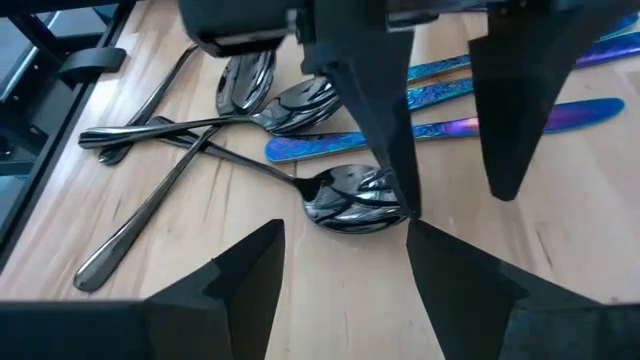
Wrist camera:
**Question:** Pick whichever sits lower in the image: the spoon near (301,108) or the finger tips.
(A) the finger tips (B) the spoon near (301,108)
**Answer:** A

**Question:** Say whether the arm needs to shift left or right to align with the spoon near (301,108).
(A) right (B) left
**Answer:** B

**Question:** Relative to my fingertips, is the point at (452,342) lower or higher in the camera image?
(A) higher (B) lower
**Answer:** B

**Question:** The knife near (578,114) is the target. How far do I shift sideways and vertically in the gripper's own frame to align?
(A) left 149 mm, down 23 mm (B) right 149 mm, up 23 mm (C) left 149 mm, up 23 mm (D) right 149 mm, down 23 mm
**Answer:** B

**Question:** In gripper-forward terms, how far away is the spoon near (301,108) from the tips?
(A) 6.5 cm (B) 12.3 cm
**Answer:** B

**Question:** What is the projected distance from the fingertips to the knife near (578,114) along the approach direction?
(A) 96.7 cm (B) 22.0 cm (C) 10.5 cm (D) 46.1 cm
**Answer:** C

